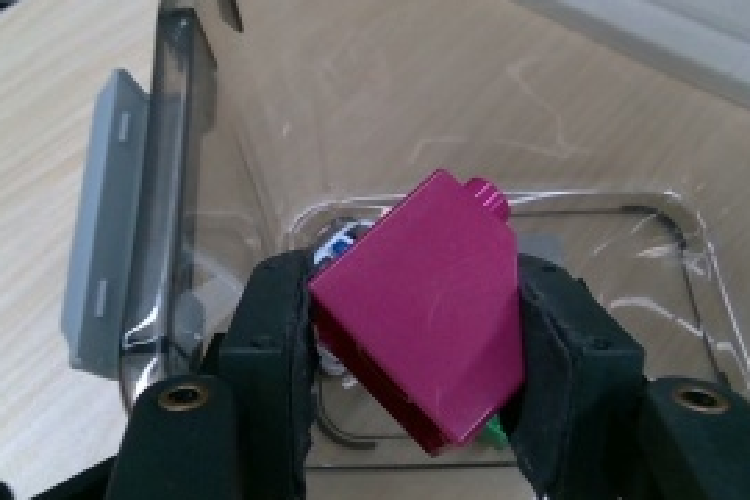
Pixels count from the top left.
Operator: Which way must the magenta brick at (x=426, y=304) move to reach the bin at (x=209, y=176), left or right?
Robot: left
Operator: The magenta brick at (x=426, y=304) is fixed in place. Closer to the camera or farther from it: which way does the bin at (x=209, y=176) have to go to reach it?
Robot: closer
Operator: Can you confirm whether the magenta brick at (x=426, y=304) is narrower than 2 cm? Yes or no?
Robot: no
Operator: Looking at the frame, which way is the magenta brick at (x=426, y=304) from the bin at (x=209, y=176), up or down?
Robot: down
